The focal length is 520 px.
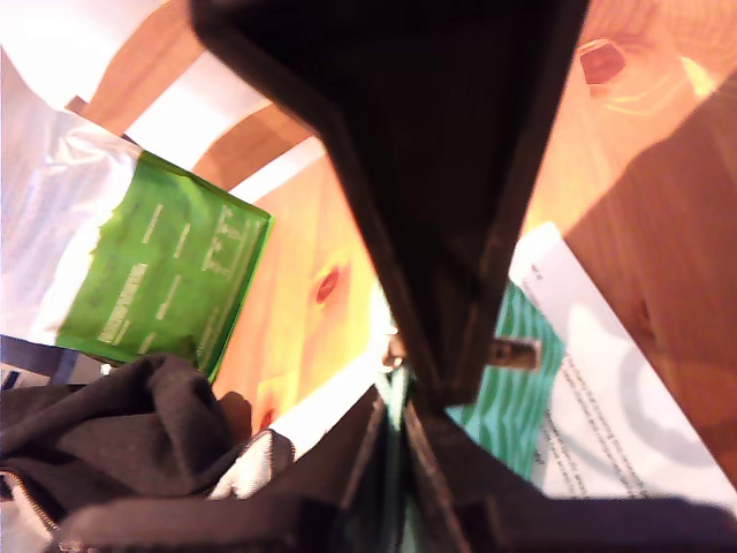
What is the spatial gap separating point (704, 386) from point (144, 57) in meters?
0.558

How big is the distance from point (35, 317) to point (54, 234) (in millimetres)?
64

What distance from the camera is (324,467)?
8.9 cm

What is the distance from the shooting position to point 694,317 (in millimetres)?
215

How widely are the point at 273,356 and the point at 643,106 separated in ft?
0.968

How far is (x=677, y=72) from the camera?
0.271m

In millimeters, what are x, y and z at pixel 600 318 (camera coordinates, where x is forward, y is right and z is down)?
(242, 104, 17)

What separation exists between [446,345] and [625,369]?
0.508 ft

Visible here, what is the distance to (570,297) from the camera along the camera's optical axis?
25.6 centimetres

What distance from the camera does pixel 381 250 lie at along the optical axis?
3.65 inches

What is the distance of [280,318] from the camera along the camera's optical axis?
42.0 cm

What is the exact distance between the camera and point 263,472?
330 mm

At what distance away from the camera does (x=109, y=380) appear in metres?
0.367

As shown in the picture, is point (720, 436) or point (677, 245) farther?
point (677, 245)

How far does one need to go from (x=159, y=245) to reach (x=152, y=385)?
0.112 meters

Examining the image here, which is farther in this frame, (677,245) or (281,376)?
(281,376)

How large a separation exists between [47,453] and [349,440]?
13.78 inches

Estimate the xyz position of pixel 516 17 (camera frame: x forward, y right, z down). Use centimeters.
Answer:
(8.5, 2.3, -4.3)

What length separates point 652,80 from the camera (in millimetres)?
280

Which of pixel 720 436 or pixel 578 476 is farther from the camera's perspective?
pixel 578 476

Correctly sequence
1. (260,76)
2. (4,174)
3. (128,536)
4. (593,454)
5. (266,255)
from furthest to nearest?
(266,255) > (4,174) > (593,454) > (260,76) > (128,536)

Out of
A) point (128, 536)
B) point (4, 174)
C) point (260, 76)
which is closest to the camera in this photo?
point (128, 536)

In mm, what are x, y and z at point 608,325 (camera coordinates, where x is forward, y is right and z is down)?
(238, 105, 19)
